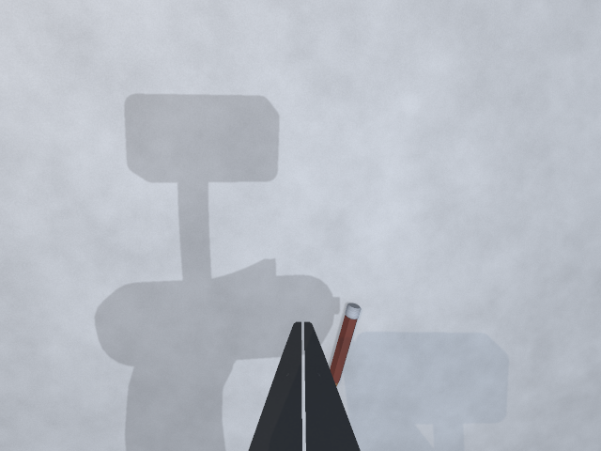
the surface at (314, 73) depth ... 207 mm
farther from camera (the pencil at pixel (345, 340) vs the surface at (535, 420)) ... the surface at (535, 420)
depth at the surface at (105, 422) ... 245 mm
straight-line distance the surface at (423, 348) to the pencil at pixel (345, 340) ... 72 mm
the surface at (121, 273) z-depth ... 221 mm
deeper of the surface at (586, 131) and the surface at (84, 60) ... the surface at (586, 131)
